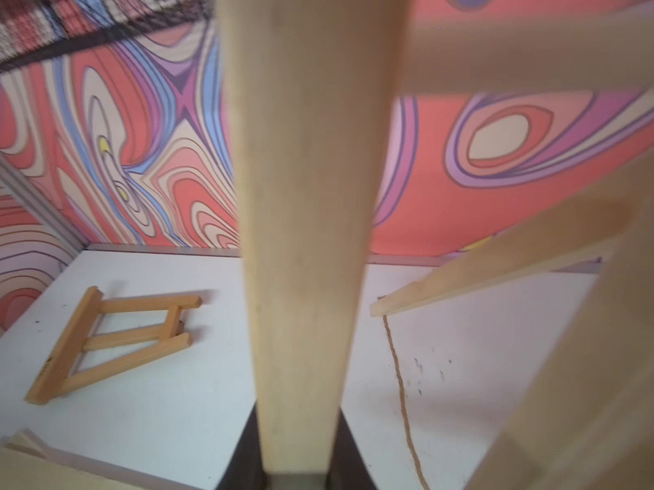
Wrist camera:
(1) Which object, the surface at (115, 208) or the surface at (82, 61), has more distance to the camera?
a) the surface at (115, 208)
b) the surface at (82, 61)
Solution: a)
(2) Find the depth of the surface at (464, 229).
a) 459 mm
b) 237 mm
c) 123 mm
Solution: a)
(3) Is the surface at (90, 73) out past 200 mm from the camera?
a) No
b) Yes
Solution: b)
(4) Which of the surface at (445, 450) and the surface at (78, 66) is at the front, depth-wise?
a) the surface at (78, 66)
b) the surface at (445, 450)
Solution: b)
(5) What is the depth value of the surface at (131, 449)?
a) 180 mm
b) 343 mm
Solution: b)
